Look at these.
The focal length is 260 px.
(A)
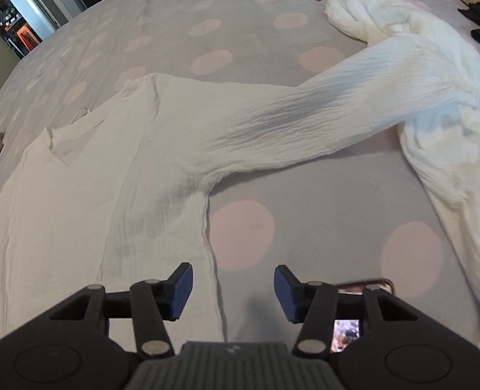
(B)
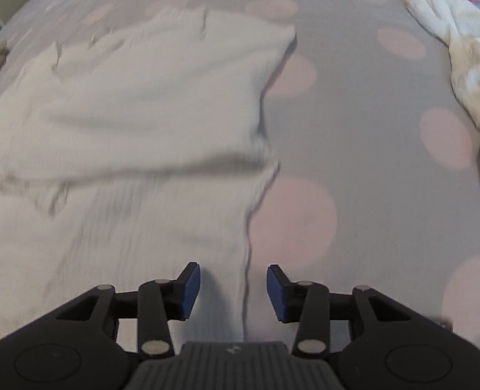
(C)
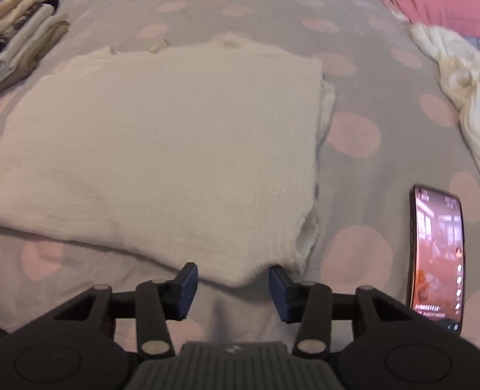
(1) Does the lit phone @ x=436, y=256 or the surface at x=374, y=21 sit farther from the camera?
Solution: The surface at x=374, y=21
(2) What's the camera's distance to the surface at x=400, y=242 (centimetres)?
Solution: 22.3 centimeters
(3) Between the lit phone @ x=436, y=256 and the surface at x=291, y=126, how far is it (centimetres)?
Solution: 19.7 centimeters
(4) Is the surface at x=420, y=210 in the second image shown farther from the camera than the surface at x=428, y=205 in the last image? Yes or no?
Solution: No
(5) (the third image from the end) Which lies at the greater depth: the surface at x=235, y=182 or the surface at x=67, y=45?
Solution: The surface at x=67, y=45
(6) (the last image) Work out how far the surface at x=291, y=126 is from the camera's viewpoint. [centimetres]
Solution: 25.7 centimeters
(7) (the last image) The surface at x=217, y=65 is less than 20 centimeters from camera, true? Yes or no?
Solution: No
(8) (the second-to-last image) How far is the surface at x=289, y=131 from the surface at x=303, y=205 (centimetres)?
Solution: 6.5 centimeters
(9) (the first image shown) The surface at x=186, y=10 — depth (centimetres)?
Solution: 55.9 centimeters
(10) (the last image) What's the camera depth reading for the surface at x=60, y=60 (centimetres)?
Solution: 43.3 centimeters
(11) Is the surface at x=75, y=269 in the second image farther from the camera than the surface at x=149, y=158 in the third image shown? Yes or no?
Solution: No
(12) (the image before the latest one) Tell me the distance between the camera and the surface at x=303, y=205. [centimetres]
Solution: 18.9 centimeters
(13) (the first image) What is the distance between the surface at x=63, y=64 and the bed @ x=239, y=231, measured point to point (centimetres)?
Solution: 82.7 centimeters
